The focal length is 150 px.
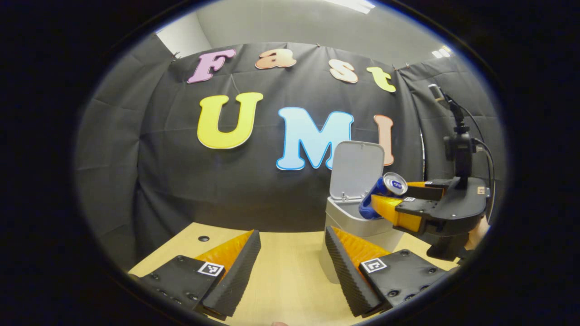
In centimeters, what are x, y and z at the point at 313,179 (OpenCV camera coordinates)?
(12.8, 6.6, 74.1)

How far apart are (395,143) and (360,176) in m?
0.614

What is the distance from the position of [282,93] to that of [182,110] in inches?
25.47

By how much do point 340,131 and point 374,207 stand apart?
1.932 ft

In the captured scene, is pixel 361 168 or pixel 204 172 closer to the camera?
pixel 361 168

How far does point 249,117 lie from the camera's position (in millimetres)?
708

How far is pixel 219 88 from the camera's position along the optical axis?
2.267ft

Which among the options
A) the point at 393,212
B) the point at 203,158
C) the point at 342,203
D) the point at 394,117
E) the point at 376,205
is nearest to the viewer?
the point at 393,212

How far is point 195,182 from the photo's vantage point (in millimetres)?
697

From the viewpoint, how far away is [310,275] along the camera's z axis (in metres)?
0.370

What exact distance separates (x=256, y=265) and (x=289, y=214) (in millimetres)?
364

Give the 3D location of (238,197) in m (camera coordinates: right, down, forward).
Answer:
(-0.265, 0.176, 0.722)

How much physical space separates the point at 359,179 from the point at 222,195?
2.196 ft

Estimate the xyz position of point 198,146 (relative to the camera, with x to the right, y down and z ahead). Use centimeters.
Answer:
(-50.4, -13.9, 68.9)

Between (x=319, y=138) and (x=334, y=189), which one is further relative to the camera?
(x=319, y=138)

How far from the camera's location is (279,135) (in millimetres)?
724

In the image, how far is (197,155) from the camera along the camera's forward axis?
69.1cm

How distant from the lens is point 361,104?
76.4cm

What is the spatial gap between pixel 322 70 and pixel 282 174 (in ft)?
2.634

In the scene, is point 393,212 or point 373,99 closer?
point 393,212

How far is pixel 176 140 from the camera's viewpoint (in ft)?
2.210

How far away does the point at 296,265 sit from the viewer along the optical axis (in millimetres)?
442

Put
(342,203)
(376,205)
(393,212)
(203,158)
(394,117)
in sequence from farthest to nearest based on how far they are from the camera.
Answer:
(394,117) > (203,158) > (342,203) > (376,205) > (393,212)
